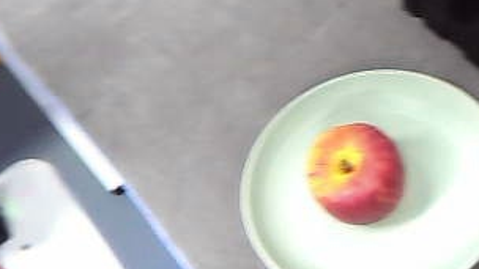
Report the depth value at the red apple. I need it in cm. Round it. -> Somewhere near 49 centimetres.
